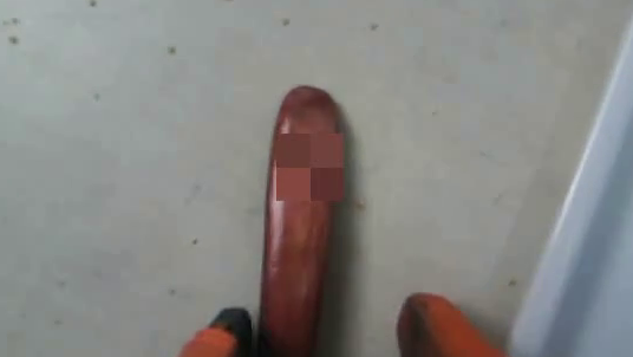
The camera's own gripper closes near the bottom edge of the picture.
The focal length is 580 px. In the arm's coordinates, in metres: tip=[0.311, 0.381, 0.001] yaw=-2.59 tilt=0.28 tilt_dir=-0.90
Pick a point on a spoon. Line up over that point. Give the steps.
Spoon: at (301, 234)
Where the gripper would land: (334, 345)
Offset right in the picture: about -0.007 m
Offset up in the picture: about 0.027 m
Picture right, in the arm's axes = (cos(yaw), sin(yaw)) = (cos(-2.59), sin(-2.59)) = (-0.852, -0.524)
Picture up, in the arm's axes = (-sin(yaw), cos(yaw)) = (0.524, -0.852)
Move = offset right * picture right + offset up * picture up = -0.007 * (-0.852, -0.524) + 0.027 * (0.524, -0.852) = (0.020, -0.019) m
New position = tip + move = (0.311, 0.381) + (0.020, -0.019) = (0.331, 0.362) m
Length of the move = sqrt(0.020^2 + (-0.019)^2) = 0.028 m
Lined up before the move (within 0.02 m)? 0.028 >= 0.02, so no
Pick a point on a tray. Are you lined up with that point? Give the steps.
Tray: at (618, 199)
Where the gripper would land: (334, 345)
Offset right in the picture: about 0.057 m
Offset up in the picture: about 0.033 m
Picture right, in the arm's axes = (cos(yaw), sin(yaw)) = (cos(-2.59), sin(-2.59)) = (-0.852, -0.524)
Picture up, in the arm's axes = (-sin(yaw), cos(yaw)) = (0.524, -0.852)
Move = offset right * picture right + offset up * picture up = 0.057 * (-0.852, -0.524) + 0.033 * (0.524, -0.852) = (-0.031, -0.058) m
New position = tip + move = (0.311, 0.381) + (-0.031, -0.058) = (0.280, 0.323) m
Length of the move = sqrt((-0.031)^2 + (-0.058)^2) = 0.066 m
Lined up (within 0.02 m)? 0.066 >= 0.02, so no
